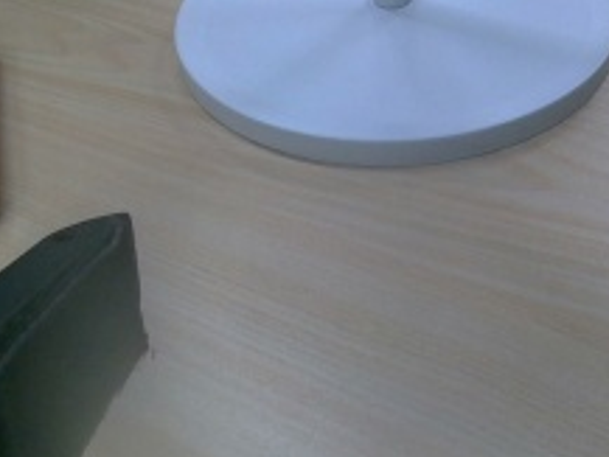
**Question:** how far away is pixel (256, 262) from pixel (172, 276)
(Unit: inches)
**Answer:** 1.1in

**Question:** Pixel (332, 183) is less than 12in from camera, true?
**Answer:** yes

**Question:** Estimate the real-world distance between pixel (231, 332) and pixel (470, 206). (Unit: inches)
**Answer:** 3.6in

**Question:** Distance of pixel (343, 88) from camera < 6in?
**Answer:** no

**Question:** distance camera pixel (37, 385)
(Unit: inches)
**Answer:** 2.7in

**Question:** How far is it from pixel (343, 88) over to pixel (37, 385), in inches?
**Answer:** 7.6in

